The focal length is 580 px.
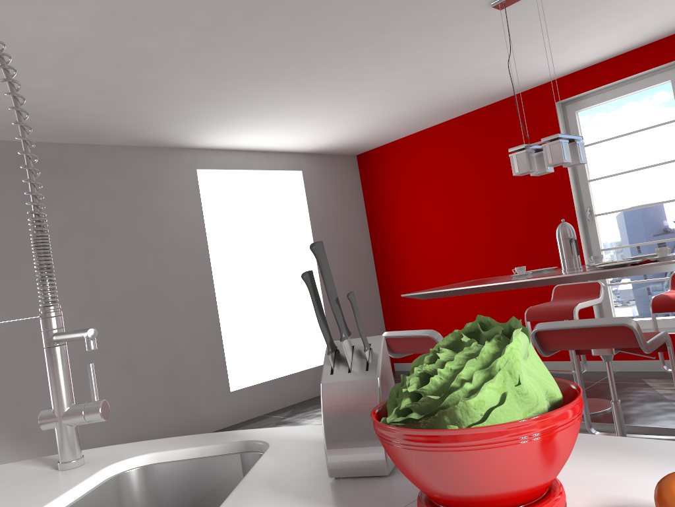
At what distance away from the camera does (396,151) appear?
658 centimetres

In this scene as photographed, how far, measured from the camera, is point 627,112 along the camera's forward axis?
490 cm

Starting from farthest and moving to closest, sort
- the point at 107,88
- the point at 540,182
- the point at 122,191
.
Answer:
the point at 540,182, the point at 122,191, the point at 107,88

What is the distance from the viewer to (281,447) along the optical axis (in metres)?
1.02

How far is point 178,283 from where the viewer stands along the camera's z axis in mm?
5210

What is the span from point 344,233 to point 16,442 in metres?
3.81

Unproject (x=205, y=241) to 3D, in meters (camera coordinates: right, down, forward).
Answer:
(-1.23, -0.11, 5.46)

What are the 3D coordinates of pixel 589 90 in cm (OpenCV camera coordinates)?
(215, -139, 499)

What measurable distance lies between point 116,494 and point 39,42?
2690 mm

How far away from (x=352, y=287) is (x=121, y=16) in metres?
4.29

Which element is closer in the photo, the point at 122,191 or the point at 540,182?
the point at 122,191

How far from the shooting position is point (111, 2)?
2.73m

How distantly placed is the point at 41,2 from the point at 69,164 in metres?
2.28

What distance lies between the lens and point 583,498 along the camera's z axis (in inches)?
24.5

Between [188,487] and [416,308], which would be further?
[416,308]

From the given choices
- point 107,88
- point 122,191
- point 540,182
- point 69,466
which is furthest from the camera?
point 540,182

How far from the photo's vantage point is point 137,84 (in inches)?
148

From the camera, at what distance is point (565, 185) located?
521 cm

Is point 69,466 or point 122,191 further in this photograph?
point 122,191

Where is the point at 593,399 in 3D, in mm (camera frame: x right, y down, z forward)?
(1849, 1050, 4222)

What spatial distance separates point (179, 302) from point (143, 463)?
13.8 ft

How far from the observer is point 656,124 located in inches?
187

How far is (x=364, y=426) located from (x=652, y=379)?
14.8ft
